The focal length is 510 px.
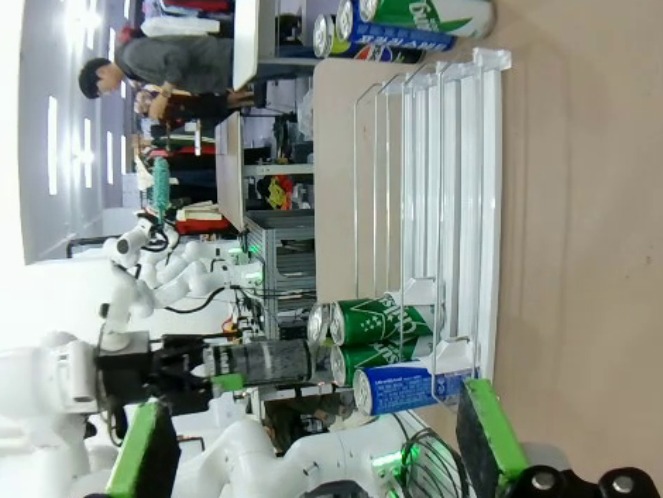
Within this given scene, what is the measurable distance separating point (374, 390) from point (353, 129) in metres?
0.529

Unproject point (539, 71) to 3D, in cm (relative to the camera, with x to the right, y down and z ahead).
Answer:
(19.2, -16.6, 43.0)

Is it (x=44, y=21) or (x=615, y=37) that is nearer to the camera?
(x=615, y=37)

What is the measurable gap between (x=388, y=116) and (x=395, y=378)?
409 mm

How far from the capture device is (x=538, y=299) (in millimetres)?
458

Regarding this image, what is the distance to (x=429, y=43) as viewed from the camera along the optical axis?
1.810ft

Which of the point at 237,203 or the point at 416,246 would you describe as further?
the point at 237,203

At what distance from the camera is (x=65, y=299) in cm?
359.6

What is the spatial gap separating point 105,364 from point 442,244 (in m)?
0.428

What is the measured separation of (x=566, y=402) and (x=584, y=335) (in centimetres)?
6.9

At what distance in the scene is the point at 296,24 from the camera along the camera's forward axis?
408.0cm

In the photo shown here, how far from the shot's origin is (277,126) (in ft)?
14.288

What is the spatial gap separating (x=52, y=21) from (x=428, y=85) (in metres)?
4.362

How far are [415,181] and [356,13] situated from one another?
24.4 centimetres

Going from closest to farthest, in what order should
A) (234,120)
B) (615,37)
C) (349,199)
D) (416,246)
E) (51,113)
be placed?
(615,37)
(416,246)
(349,199)
(234,120)
(51,113)

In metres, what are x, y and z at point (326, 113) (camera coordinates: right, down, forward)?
(-0.011, -0.282, 1.044)

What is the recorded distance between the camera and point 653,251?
0.324 m

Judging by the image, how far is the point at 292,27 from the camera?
4.083 m

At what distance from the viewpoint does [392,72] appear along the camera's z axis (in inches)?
28.80

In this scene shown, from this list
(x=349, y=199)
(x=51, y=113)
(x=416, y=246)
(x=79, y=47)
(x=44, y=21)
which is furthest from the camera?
(x=79, y=47)

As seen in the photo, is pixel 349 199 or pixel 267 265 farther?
pixel 267 265

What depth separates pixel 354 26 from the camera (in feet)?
1.691

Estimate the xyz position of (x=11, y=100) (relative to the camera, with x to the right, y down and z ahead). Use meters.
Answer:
(-2.361, -1.113, 3.182)
